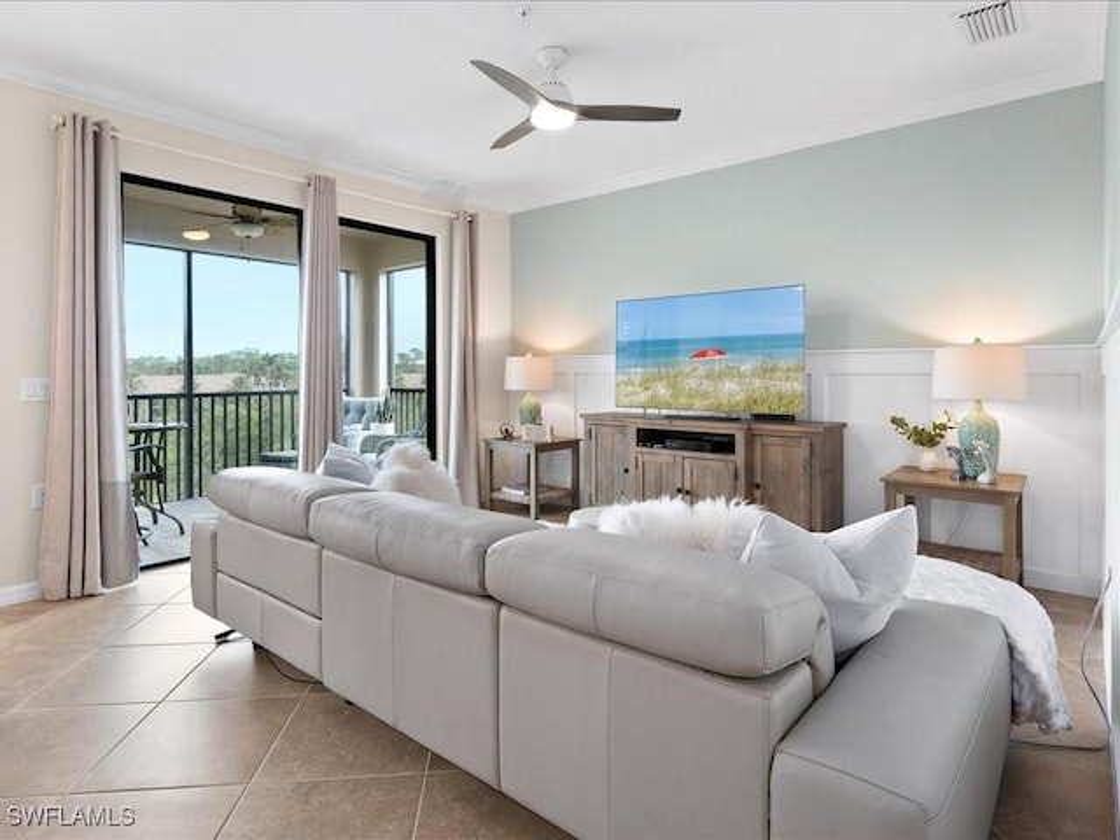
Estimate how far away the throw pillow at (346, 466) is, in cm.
281.6
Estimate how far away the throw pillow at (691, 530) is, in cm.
156.8
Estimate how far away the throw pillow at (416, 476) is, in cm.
252.3
